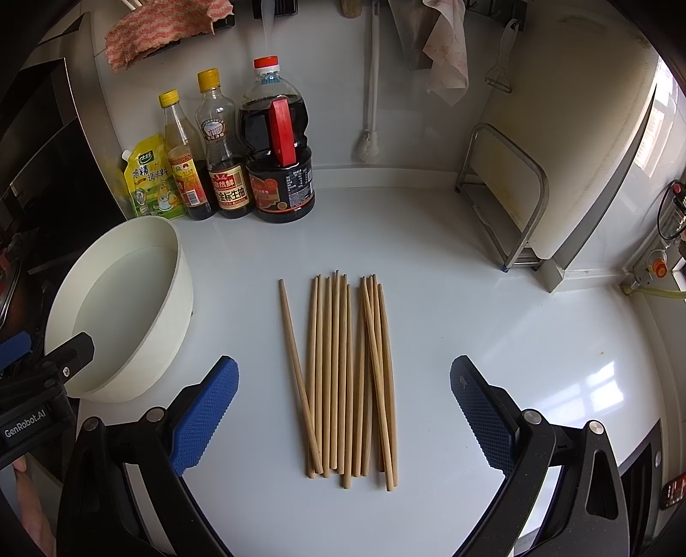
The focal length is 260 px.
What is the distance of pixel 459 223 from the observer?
0.419 meters

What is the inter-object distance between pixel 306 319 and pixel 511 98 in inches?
17.99

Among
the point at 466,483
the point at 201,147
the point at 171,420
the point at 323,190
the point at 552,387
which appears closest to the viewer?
the point at 171,420

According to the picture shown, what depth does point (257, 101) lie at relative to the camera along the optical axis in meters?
0.262

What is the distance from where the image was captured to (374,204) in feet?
1.448

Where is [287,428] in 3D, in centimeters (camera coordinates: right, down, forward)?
(-5.8, 13.8, 23.8)

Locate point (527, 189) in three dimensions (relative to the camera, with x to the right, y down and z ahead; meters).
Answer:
(0.250, -0.140, 0.277)

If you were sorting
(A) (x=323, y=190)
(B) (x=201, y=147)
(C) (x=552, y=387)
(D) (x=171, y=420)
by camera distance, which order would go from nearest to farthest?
(D) (x=171, y=420) → (C) (x=552, y=387) → (B) (x=201, y=147) → (A) (x=323, y=190)

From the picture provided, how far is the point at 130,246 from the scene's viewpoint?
1.121 feet

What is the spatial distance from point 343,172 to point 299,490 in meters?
0.480

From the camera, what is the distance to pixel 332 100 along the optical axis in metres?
0.342

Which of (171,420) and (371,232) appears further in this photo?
(371,232)

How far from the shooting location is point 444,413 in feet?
0.805

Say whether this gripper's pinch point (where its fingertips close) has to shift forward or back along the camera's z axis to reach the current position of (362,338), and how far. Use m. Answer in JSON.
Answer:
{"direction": "forward", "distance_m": 0.163}

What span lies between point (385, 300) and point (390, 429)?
0.157 meters

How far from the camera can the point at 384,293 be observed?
1.097 feet

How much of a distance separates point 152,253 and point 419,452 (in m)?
0.464

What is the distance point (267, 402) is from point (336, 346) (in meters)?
0.097

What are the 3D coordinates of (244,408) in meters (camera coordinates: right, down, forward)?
(-0.106, 0.124, 0.247)

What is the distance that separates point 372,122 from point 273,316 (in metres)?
0.338

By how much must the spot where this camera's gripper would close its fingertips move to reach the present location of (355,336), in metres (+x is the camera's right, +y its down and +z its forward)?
(0.012, 0.014, 0.169)

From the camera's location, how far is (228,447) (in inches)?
8.67

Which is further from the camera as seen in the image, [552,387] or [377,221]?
[377,221]

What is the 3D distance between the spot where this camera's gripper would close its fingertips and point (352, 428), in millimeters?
147

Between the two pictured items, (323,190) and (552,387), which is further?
(323,190)

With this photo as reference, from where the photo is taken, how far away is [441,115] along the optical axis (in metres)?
0.362

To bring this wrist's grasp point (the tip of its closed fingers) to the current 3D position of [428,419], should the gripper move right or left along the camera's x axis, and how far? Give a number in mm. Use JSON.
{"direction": "right", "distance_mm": 86}
